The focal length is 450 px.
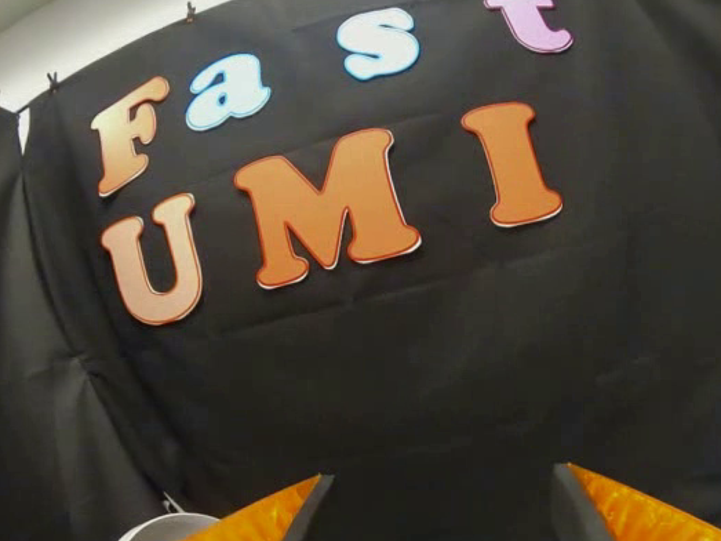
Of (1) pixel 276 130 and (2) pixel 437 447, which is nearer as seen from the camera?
(2) pixel 437 447

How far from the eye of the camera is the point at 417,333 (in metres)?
1.00

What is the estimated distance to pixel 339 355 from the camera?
1027mm

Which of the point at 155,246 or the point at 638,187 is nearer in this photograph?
the point at 638,187

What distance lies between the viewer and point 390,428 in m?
1.01

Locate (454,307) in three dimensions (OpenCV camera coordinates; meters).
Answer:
(0.210, 0.094, 0.999)

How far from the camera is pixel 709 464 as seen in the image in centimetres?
81.7

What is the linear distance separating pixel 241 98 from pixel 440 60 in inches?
21.47

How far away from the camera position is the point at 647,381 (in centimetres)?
90.2

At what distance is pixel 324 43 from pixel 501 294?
36.38 inches

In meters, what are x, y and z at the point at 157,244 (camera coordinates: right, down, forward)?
(-0.545, -0.084, 1.122)

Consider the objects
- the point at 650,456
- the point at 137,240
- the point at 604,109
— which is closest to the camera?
the point at 650,456

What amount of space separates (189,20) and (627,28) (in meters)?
1.40

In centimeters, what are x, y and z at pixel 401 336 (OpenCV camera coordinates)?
(9.1, 16.9, 100.8)

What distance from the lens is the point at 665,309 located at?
0.91 meters

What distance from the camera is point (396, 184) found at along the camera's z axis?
104.7cm

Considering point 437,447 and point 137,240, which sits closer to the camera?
point 437,447

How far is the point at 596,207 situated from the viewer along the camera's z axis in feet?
3.23

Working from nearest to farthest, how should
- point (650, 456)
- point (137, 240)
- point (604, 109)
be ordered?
point (650, 456) → point (604, 109) → point (137, 240)

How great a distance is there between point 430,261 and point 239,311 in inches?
18.80

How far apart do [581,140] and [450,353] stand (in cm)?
70.2

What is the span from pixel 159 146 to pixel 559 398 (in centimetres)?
130.1

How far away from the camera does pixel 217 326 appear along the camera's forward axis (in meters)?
1.08
